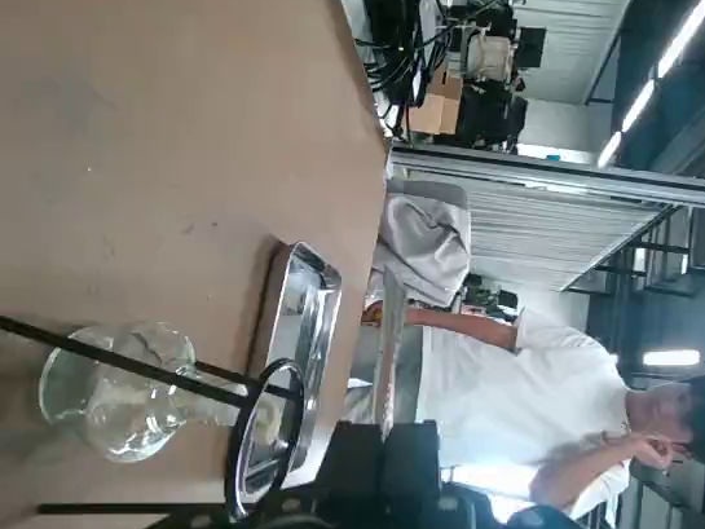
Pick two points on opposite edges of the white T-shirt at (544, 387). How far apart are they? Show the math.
Physical span ≈ 56.5 cm
Opposite edges: (419, 389), (625, 386)
Apparent span = √((625 − 419)² + (389 − 386)²) = 206 px
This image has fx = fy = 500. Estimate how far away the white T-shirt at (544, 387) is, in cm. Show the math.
Depth = focal length × physical span ÷ apparent span = 500 × 56.5 ÷ 206 = 137.1 cm
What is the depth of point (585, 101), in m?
6.54
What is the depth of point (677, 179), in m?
0.89
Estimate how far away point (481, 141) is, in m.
5.40
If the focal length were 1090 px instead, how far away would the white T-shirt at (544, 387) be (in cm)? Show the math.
Depth = focal length × physical span ÷ apparent span = 1090 × 56.5 ÷ 206 = 299.0 cm
